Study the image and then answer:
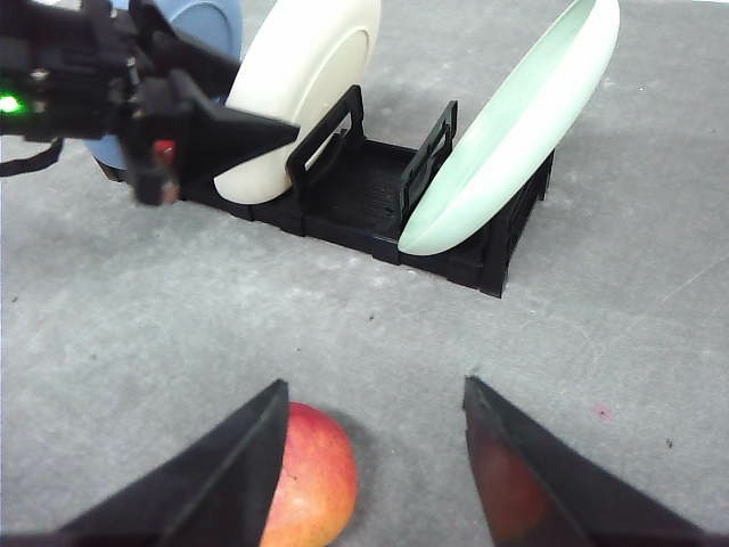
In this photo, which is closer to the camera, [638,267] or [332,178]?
[638,267]

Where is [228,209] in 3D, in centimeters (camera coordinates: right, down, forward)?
(-12.8, -5.5, 45.1)

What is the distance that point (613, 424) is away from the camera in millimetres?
299

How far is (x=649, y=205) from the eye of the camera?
0.399 metres

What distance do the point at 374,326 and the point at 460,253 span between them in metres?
0.080

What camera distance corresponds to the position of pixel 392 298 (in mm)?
376

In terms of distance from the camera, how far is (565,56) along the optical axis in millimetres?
242

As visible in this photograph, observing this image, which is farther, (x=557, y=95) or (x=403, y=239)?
(x=403, y=239)

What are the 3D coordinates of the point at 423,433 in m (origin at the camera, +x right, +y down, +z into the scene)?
(0.029, 0.097, 0.310)

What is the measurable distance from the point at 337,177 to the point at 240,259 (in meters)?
0.111

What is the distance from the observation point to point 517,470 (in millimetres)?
87

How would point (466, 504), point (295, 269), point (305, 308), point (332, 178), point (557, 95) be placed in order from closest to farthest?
point (557, 95)
point (466, 504)
point (305, 308)
point (295, 269)
point (332, 178)

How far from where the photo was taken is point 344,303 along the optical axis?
0.378 metres

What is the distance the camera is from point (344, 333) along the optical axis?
1.186 ft

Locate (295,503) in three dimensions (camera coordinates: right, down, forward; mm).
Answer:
(-35, 104, 232)

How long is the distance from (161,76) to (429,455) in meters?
0.285

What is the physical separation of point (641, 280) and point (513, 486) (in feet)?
1.028

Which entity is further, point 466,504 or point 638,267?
point 638,267

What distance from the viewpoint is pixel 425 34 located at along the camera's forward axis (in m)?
0.605

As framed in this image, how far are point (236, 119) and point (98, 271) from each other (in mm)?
218

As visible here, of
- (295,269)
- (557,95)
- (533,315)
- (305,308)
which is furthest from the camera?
(295,269)

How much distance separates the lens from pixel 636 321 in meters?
0.338

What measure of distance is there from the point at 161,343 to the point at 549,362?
0.270 m
